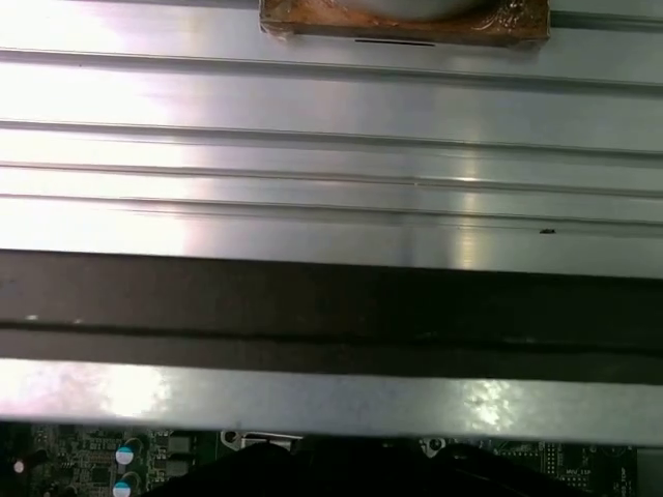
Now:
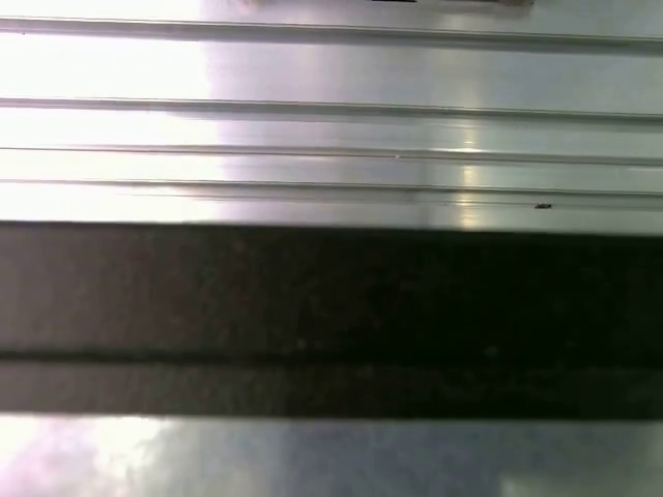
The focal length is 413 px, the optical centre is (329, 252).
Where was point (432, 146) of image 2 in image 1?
[437, 175]
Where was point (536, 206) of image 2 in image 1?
[540, 231]
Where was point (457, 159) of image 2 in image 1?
[459, 187]
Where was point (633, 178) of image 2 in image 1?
[630, 208]
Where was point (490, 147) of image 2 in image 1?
[493, 177]
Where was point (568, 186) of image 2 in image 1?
[567, 215]
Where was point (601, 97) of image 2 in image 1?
[599, 132]
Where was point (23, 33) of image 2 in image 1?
[65, 67]
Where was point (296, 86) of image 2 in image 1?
[311, 117]
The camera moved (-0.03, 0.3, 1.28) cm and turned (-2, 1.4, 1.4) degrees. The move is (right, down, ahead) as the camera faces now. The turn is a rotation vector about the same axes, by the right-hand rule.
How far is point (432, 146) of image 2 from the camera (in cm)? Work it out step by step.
In image 1: (437, 175)
Lens distortion: small
Without the rotation = (437, 175) rotated by (2, -1.4, -1.4) degrees = (425, 158)
Disparity in y = 158 - 146 = 12 px
Pixels from centre = 158 - 252 = -94 px
Depth = (focal length · move down - pixels from centre · move ahead) / disparity = (413 · 0.3 - (-94) · 1.28) / 12 = (123.9 - (-120.32)) / 12 = 244.22 / 12 = 20.4 cm
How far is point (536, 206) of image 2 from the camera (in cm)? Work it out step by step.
In image 1: (540, 231)
Lens distortion: small
Without the rotation = (540, 231) rotated by (2, -1.4, -1.4) degrees = (527, 212)
Disparity in x = 527 - 536 = -9 px, too small to triangulate
Estimated depth ≈ 21.0 cm
